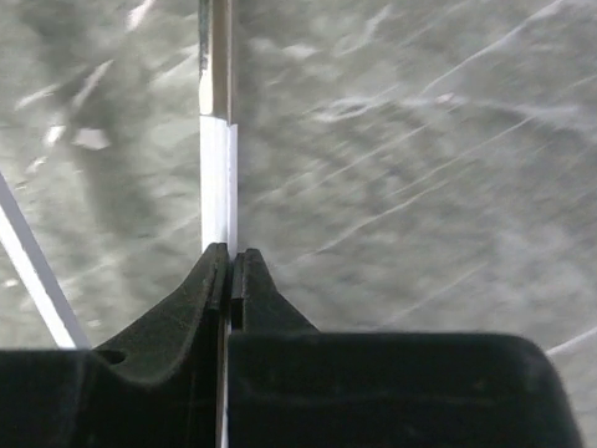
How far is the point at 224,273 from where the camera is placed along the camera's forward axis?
0.123 meters

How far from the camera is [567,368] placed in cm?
19.9

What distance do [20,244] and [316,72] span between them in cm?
10.2

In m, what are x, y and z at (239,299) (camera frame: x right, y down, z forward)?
(-0.011, 0.014, 0.104)

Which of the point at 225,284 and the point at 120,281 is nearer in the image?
the point at 225,284

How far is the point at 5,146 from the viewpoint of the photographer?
151mm

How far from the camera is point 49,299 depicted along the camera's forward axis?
0.164m

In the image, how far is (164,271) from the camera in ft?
0.555

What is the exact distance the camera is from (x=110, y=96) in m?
0.150

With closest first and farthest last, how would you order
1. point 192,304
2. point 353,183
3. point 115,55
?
1. point 192,304
2. point 115,55
3. point 353,183

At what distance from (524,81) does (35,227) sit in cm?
15.4

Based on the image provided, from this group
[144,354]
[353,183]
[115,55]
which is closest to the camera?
[144,354]

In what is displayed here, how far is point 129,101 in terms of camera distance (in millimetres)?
151

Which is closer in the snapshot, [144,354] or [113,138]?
[144,354]

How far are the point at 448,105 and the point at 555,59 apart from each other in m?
0.034

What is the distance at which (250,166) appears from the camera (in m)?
0.162

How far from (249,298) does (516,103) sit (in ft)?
0.362

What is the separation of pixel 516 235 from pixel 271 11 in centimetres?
10.5

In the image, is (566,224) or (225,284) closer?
(225,284)

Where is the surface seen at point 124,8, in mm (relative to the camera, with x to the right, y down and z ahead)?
(-48, -60, 143)

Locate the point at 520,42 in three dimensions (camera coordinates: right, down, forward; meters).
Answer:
(0.065, -0.053, 0.160)

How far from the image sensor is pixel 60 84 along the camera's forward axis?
0.147 m

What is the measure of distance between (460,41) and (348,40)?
3.3cm
